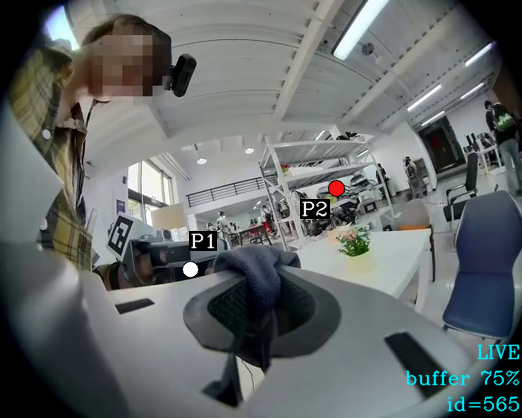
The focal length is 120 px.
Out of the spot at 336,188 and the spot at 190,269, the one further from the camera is the spot at 336,188.
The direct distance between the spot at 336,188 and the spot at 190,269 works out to 1.77 m.
